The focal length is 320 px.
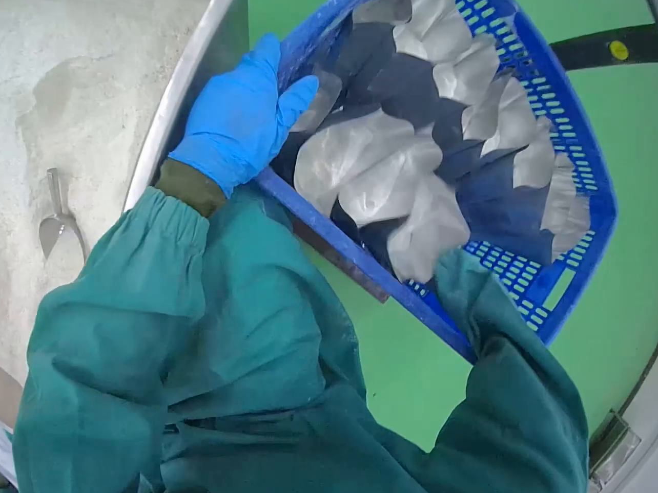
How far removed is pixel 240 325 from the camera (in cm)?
27.2

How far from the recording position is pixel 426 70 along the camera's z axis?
1.142ft

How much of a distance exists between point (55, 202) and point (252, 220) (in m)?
0.360

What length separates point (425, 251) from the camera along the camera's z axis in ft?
1.544

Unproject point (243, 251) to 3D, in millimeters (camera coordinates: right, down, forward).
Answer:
(-74, 5, 265)

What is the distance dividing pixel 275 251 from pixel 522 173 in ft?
1.773

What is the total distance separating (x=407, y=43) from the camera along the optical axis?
46.3 cm

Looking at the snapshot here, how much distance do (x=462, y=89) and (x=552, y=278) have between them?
0.395 metres

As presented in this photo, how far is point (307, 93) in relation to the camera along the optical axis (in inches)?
9.40

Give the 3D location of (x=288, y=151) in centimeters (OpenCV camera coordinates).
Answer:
(-4.6, -10.9, 34.8)

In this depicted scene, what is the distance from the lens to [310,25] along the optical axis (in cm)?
24.1

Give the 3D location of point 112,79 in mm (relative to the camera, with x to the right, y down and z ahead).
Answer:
(-266, -213, 286)

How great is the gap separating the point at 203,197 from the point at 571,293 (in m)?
0.605

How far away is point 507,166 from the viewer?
43.4 cm

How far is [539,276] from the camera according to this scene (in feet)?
1.709

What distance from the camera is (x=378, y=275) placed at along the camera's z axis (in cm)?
31.8

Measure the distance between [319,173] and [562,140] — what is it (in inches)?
17.88
